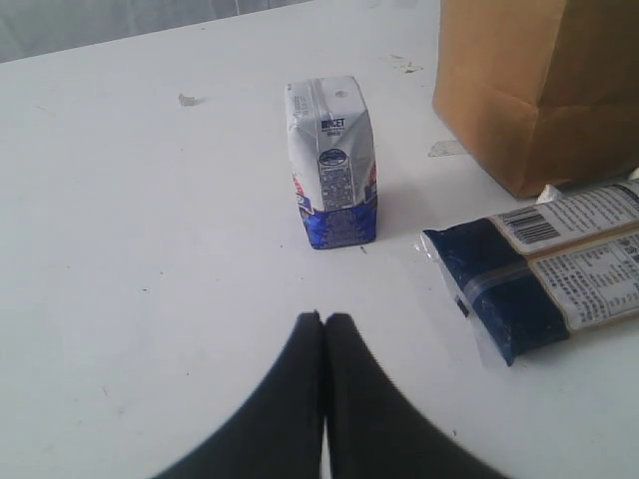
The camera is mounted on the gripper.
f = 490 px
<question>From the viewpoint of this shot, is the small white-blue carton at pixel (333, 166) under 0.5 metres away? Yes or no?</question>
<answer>Yes.</answer>
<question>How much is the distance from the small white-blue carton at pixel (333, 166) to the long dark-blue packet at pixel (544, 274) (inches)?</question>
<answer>Around 5.1 inches.</answer>
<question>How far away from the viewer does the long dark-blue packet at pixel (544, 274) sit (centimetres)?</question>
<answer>Around 26.5 centimetres.</answer>
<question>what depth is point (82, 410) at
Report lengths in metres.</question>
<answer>Around 0.261 metres.</answer>
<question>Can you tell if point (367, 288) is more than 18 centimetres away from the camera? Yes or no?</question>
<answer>Yes.</answer>
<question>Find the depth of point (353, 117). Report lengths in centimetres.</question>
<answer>Around 26.5 centimetres.</answer>
